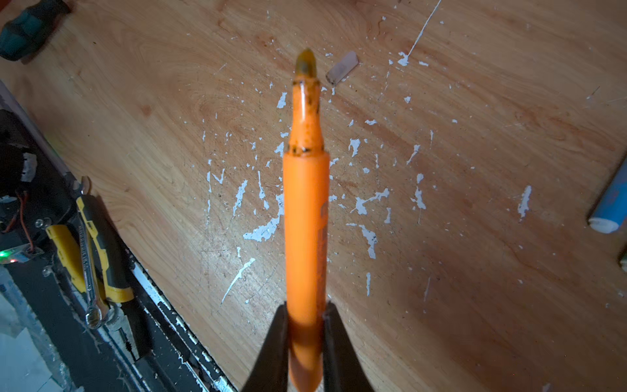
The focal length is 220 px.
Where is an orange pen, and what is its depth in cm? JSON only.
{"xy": [305, 159], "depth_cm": 6.0}
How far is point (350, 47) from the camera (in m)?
0.254
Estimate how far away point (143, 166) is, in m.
0.262
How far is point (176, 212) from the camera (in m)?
0.244
